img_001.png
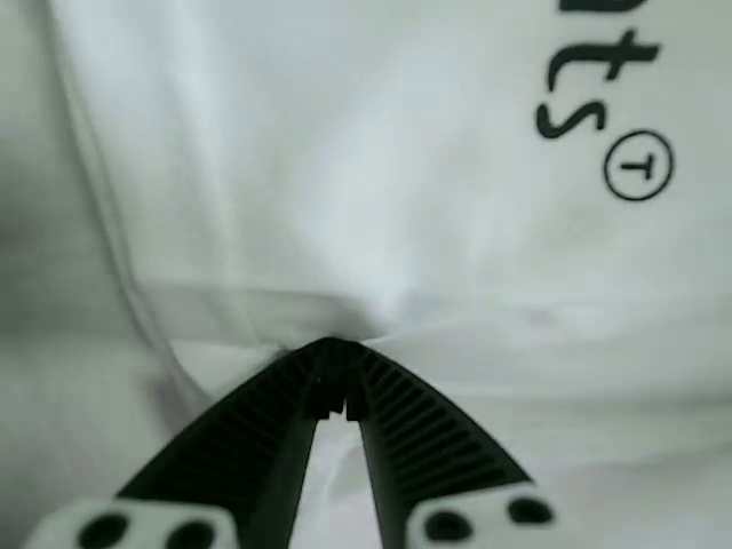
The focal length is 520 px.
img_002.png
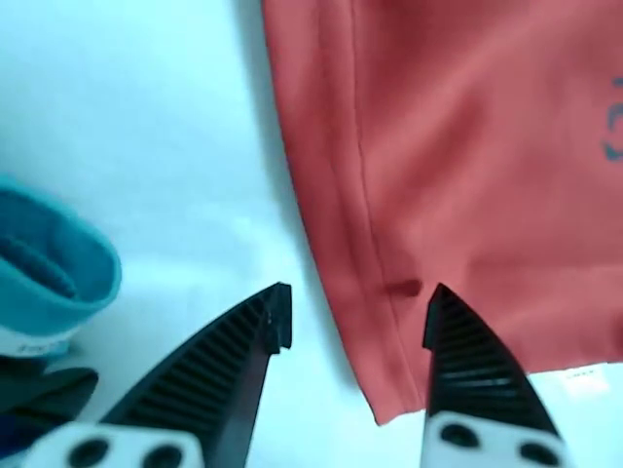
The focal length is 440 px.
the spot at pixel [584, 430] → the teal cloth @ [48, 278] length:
22.5cm
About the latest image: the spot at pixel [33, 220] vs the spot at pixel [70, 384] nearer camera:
the spot at pixel [33, 220]
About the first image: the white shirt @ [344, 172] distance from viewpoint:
12.3cm
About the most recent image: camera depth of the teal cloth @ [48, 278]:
11.1cm
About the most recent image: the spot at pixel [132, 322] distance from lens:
12.9cm
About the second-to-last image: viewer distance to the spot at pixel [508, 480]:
8.7cm
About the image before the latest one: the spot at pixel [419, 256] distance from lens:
13.4cm
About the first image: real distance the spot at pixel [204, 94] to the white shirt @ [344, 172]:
3.5cm
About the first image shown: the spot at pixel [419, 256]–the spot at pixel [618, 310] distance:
5.8cm
